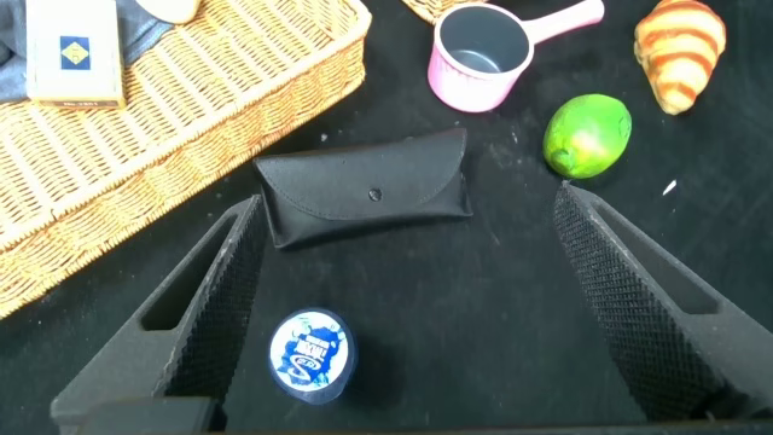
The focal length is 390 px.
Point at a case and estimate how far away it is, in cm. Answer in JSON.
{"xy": [367, 190], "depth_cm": 30.0}
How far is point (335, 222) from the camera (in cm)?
29.9
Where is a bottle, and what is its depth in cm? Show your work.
Position in the image: (311, 353)
Edges: (312, 309), (312, 404)
Size in the image = 404 − 309 = 95 px
Real size ≈ 4.8 cm
Depth = focal length × real size ÷ size in the image = 390 × 4.8 ÷ 95 = 19.7 cm
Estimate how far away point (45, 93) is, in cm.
30.4
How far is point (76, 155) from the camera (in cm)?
31.6
